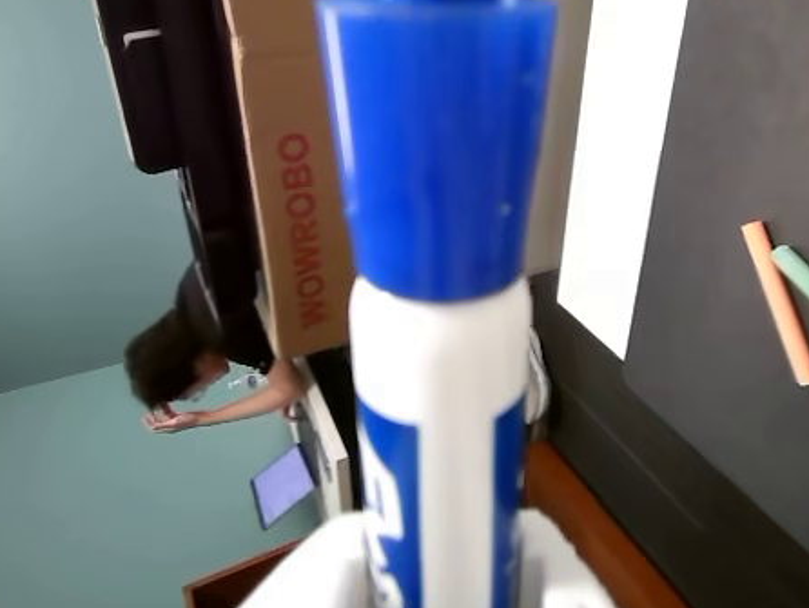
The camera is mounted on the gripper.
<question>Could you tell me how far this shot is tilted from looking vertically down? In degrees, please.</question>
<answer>72</answer>
